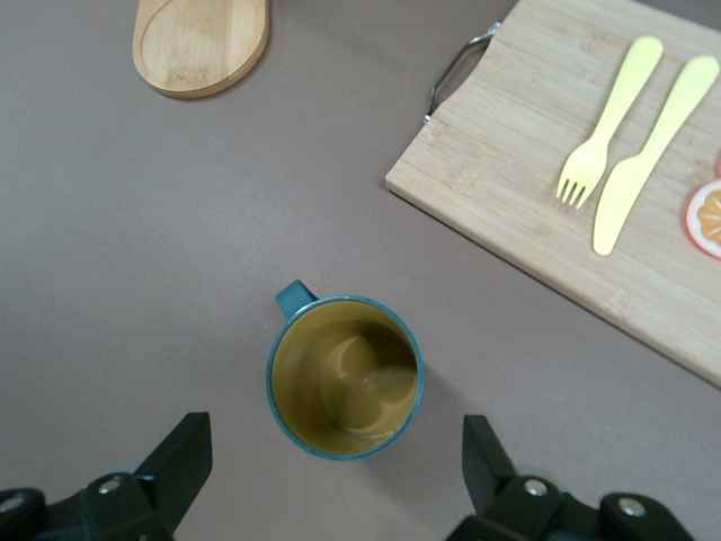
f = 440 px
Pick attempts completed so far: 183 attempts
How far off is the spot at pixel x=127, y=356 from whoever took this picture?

about 0.346 meters

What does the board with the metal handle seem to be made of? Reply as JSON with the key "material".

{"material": "wood"}

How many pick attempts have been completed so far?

So far, 183 pick attempts have been completed.

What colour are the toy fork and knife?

Pale yellow

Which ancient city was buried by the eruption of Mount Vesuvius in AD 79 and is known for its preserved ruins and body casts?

Pompeii

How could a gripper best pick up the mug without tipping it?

Grip its rim or handle and lift straight up

